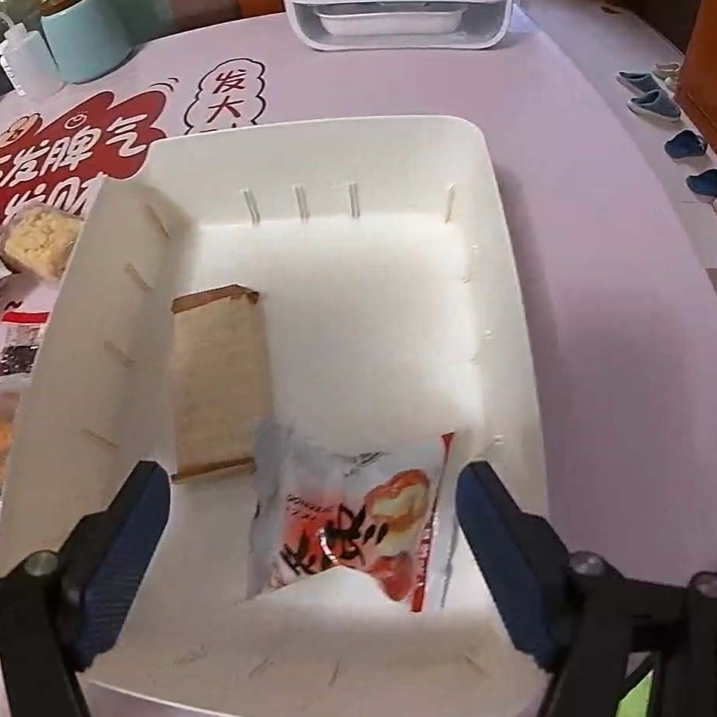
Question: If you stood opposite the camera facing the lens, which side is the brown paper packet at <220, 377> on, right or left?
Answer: right

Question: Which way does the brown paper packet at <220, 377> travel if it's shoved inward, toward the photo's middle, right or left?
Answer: right

